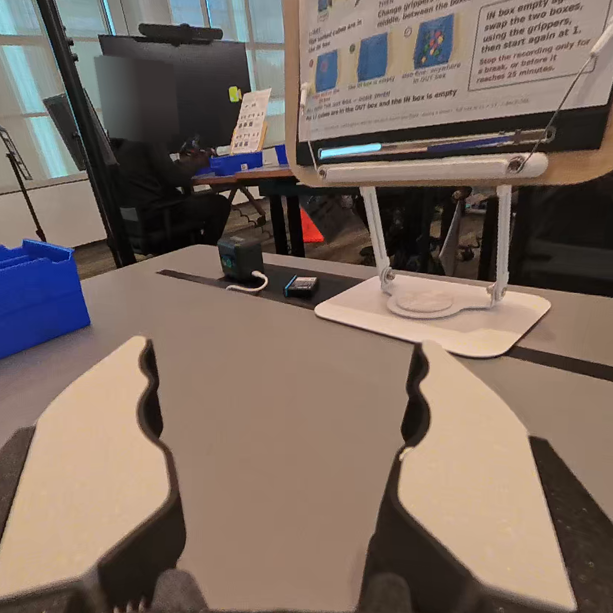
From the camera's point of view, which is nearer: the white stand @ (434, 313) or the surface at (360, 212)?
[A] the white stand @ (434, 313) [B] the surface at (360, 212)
A
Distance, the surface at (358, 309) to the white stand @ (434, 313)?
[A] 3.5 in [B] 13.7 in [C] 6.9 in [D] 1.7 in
A
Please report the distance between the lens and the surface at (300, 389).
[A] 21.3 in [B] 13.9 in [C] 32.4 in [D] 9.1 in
B
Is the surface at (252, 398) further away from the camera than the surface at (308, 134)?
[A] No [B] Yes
A
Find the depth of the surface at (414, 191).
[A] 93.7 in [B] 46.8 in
A
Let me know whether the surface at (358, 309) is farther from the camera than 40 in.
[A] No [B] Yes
A
